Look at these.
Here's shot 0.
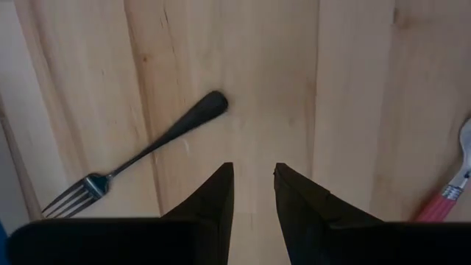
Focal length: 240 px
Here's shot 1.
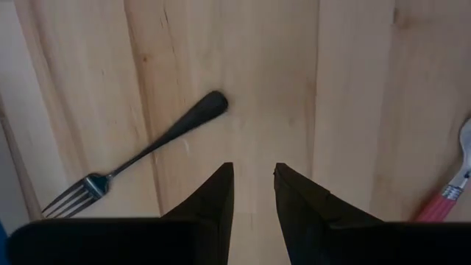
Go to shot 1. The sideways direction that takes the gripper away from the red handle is left.
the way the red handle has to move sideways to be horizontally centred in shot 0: left.
